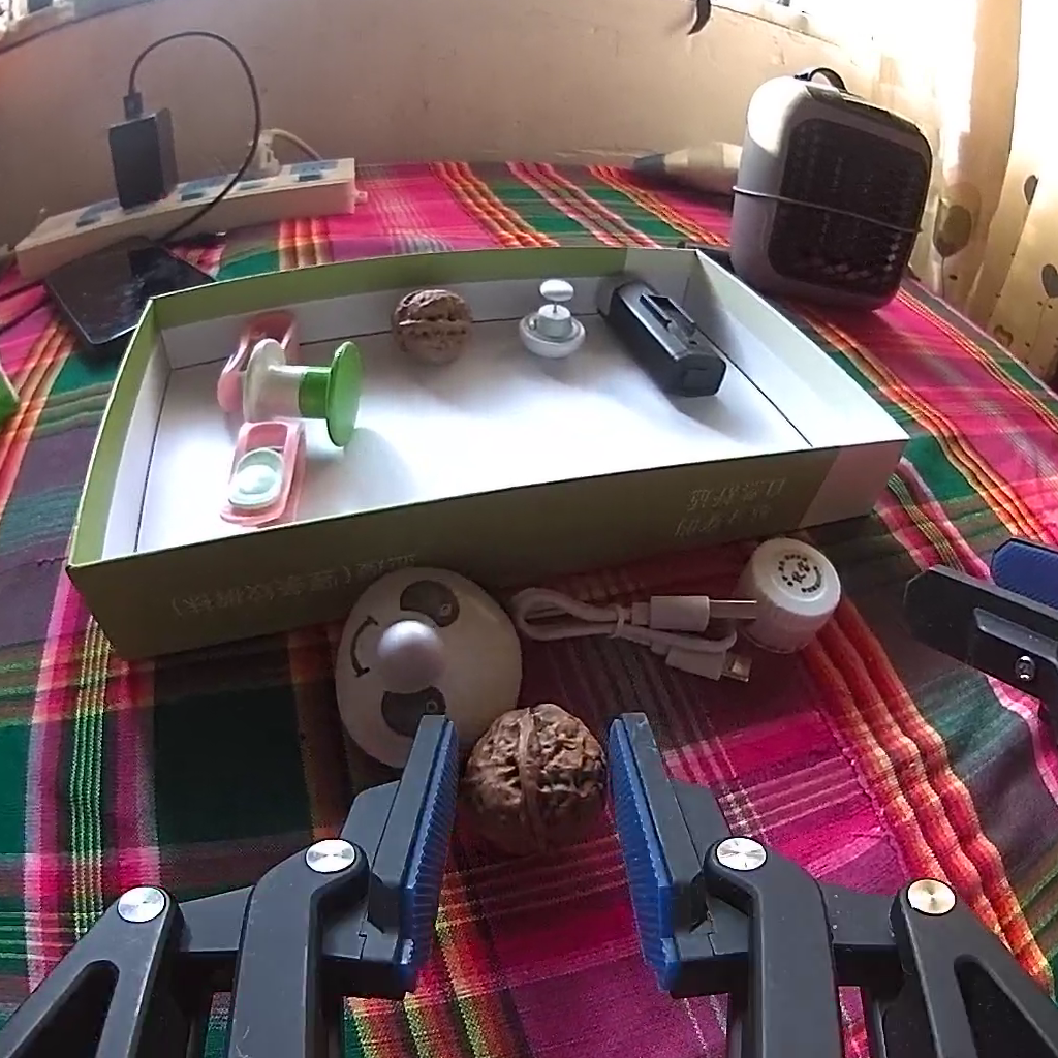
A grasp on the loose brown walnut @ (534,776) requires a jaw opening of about 0.025 m.
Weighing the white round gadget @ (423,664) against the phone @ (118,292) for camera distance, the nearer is the white round gadget.
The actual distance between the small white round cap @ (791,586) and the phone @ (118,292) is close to 0.338 m.
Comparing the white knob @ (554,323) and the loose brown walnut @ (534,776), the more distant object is the white knob.
